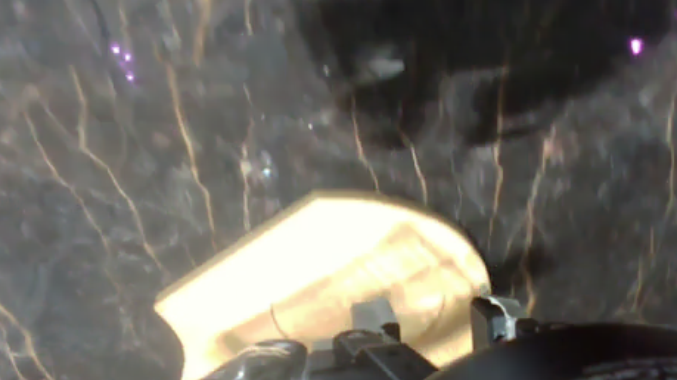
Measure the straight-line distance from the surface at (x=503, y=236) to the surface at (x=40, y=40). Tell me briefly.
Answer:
Looks like 246 mm.
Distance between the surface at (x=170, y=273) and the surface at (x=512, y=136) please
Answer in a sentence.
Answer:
That's roughly 194 mm.
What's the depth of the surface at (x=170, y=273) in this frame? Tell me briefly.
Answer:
364 mm from the camera.
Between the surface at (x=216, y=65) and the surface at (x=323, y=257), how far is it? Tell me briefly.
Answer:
roughly 121 mm
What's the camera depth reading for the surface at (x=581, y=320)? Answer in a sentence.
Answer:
It's roughly 408 mm from the lens.
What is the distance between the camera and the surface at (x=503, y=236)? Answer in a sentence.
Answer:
The surface at (x=503, y=236) sits about 362 mm away.
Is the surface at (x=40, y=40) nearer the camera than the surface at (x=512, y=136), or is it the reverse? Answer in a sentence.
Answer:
The surface at (x=40, y=40) is nearer.
